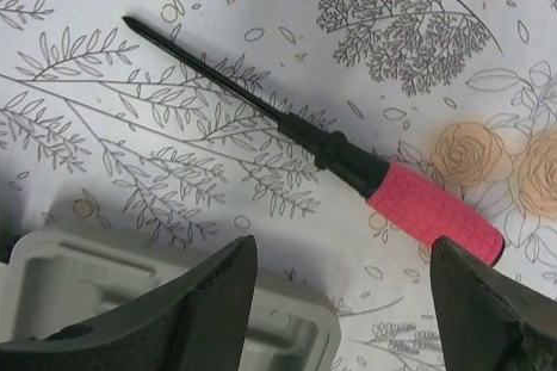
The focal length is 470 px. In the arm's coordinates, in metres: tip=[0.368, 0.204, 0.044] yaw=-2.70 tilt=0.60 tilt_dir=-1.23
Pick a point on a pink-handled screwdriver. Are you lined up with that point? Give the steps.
Pink-handled screwdriver: pixel (407, 198)
Spot straight below the gripper: (336, 204)
Gap right in the picture ~ 0.025 m
Gap up in the picture ~ 0.008 m
Picture right, in the arm's axes = (cos(yaw), sin(yaw)) = (cos(-2.70), sin(-2.70)) = (-0.904, -0.427)
Picture up, in the arm's axes = (-sin(yaw), cos(yaw)) = (0.427, -0.904)
Move = gap right * picture right + gap up * picture up = 0.025 * (-0.904, -0.427) + 0.008 * (0.427, -0.904) = (-0.019, -0.018) m
Target = tip + move = (0.368, 0.204) + (-0.019, -0.018) = (0.349, 0.186) m
Distance to move = sqrt((-0.019)**2 + (-0.018)**2) = 0.026 m
Lined up (within 0.02 m)? 0.026 >= 0.02, so no
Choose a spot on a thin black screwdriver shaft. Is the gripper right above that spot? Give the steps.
Thin black screwdriver shaft: pixel (134, 25)
Spot straight below the gripper: (336, 204)
Gap right in the picture ~ -0.070 m
Gap up in the picture ~ 0.069 m
Picture right, in the arm's axes = (cos(yaw), sin(yaw)) = (cos(-2.70), sin(-2.70)) = (-0.904, -0.427)
Picture up, in the arm's axes = (-sin(yaw), cos(yaw)) = (0.427, -0.904)
Move = gap right * picture right + gap up * picture up = -0.070 * (-0.904, -0.427) + 0.069 * (0.427, -0.904) = (0.093, -0.032) m
Target = tip + move = (0.368, 0.204) + (0.093, -0.032) = (0.461, 0.172) m
Distance to move = sqrt(0.093**2 + (-0.032)**2) = 0.098 m
Lined up (within 0.02 m)? 0.098 >= 0.02, so no
